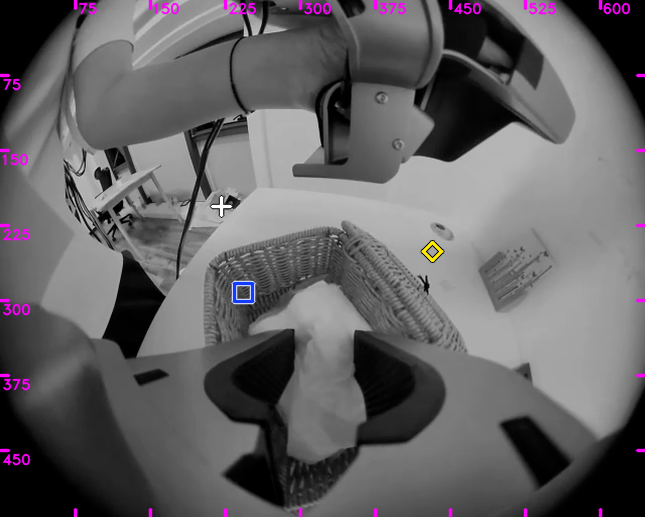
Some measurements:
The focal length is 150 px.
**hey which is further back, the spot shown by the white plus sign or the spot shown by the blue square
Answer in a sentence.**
The spot shown by the white plus sign is farther.

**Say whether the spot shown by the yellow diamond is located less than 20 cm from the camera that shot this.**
No.

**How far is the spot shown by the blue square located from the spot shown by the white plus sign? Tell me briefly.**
160.5 cm

